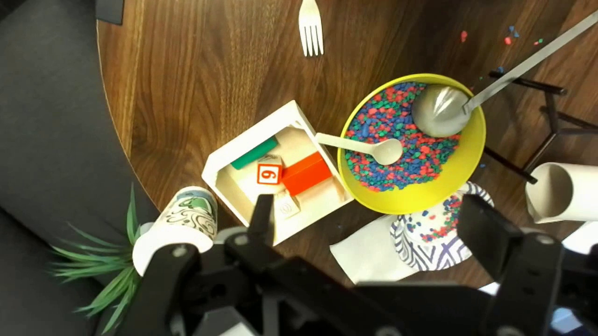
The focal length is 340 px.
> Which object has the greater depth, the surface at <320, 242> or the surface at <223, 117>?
the surface at <320, 242>
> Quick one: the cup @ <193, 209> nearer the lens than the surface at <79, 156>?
yes
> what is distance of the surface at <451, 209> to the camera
0.514 m
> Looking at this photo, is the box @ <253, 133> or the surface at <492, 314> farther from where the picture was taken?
the box @ <253, 133>
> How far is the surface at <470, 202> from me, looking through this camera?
0.150 m
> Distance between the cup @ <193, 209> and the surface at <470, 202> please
0.317 m
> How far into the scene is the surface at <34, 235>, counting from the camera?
1.209 m
